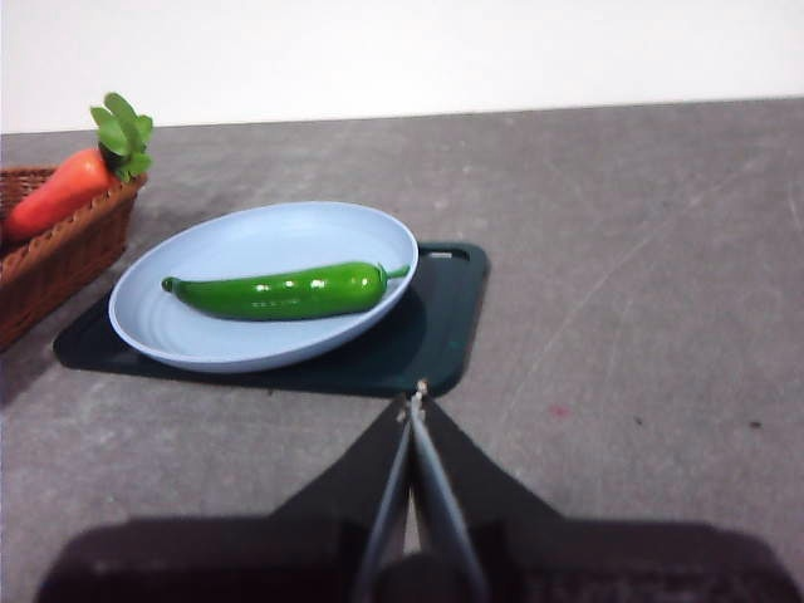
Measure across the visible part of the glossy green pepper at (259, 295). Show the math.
Actual size ≈ 13.3 cm
Edges: (185, 302), (385, 285)
Apparent size = √((385 - 185)² + (302 - 285)²) = 201 px
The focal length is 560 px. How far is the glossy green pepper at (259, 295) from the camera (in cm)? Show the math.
Distance from the camera = focal length · actual size / apparent size = 560 · 13.3 / 201 = 37.1 cm
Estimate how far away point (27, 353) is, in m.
0.377
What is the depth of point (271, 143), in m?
0.699
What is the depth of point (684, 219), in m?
0.434
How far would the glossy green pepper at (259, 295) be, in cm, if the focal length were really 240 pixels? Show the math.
Distance from the camera = focal length · actual size / apparent size = 240 · 13.3 / 201 = 15.9 cm
